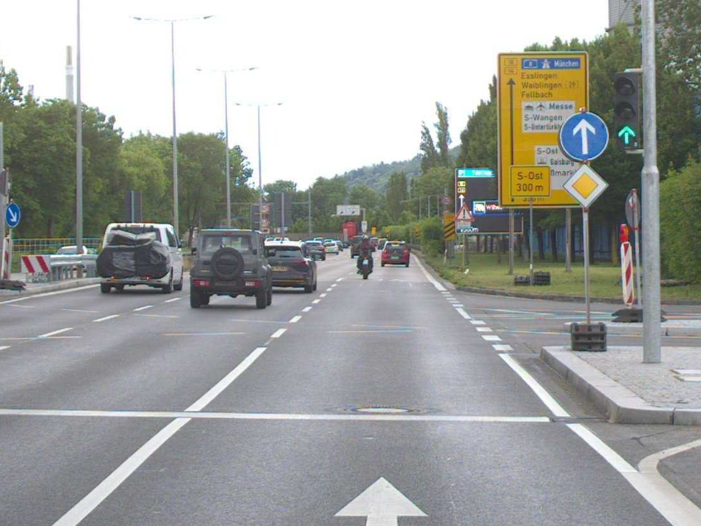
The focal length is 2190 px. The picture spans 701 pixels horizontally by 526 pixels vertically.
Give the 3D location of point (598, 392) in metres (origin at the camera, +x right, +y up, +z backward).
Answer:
(2.50, -1.30, -22.02)

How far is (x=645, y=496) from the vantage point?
43.5ft

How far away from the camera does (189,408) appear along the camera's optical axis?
64.4ft

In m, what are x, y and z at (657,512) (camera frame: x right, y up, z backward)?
(1.75, -1.42, -12.47)

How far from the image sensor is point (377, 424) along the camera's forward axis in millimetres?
18518

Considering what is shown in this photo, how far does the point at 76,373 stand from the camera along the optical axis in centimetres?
2460

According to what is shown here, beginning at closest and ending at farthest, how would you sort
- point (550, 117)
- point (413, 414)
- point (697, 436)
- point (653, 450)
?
1. point (653, 450)
2. point (697, 436)
3. point (413, 414)
4. point (550, 117)

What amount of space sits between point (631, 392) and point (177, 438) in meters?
5.23

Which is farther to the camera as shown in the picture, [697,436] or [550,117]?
[550,117]

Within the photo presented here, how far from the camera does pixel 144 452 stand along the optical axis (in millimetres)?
15962

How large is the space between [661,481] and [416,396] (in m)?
7.50

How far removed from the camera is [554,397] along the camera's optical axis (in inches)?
841

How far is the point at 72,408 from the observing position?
19.5 m

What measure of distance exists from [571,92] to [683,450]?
62583 millimetres

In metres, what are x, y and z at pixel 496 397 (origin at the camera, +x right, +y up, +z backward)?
(1.42, -1.31, -21.31)

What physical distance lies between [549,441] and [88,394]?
5.93 m

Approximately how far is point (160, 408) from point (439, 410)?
2554 millimetres

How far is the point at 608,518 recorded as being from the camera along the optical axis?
480 inches

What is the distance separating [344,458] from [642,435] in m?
3.01

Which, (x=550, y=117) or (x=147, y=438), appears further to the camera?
(x=550, y=117)

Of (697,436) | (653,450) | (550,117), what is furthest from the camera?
(550,117)

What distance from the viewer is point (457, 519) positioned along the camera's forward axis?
39.9 ft
